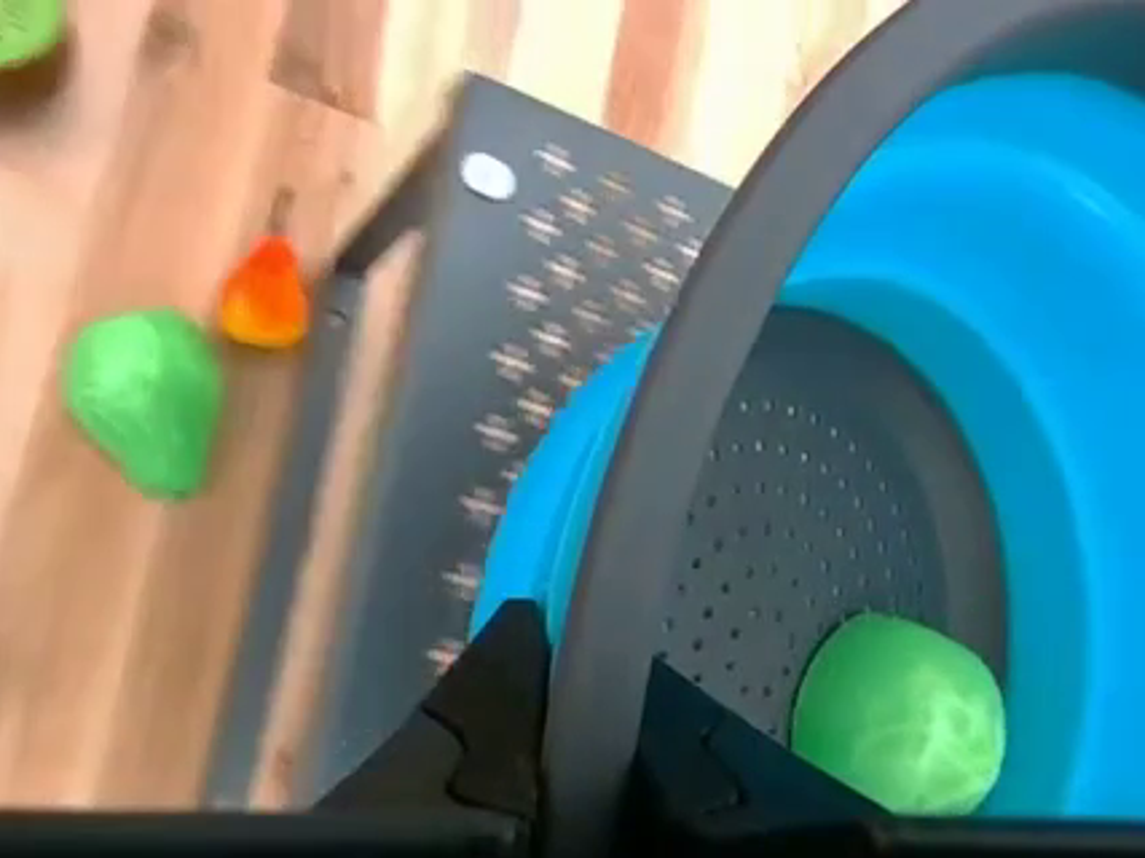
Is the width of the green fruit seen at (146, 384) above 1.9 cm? Yes.
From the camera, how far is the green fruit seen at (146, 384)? About 0.271 m from the camera.
